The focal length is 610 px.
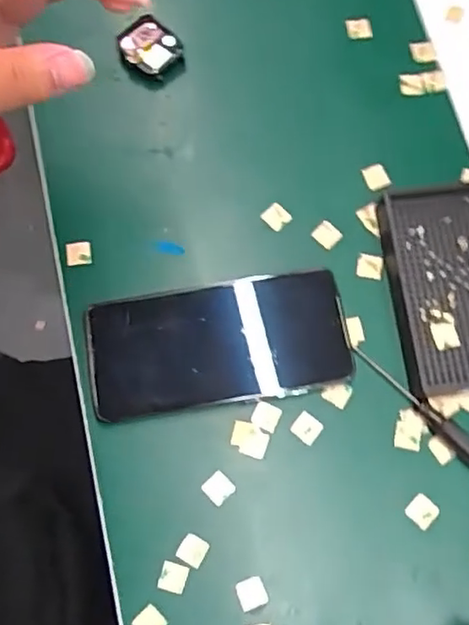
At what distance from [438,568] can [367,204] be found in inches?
9.44

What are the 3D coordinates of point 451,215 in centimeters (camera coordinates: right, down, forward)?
(14.3, -6.4, 41.4)

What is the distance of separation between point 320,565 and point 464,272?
0.206 meters

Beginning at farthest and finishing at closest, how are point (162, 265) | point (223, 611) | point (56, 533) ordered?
point (56, 533), point (162, 265), point (223, 611)

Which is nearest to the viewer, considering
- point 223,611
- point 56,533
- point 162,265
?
point 223,611

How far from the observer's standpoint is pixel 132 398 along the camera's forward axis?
376 mm

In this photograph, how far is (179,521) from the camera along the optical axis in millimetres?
366

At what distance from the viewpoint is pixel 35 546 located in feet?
1.521

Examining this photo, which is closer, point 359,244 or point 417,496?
point 417,496

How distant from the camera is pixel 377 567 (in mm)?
359

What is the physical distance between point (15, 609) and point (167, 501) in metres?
0.182

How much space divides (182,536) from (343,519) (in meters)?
0.098

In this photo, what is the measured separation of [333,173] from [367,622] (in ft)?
0.960

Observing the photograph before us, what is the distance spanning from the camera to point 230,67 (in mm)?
465

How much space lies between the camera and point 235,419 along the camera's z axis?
0.382 m

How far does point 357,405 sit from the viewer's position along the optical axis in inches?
15.33

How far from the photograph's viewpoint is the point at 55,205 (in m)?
0.421

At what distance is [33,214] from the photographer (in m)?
1.203

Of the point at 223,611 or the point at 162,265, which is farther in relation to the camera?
the point at 162,265

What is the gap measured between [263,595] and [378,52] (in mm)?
390

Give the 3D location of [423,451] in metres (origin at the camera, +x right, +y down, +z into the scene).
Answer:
(0.117, 0.087, 0.382)

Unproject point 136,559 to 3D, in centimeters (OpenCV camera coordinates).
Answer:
(-5.9, 14.8, 35.8)

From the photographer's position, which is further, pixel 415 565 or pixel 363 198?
pixel 363 198
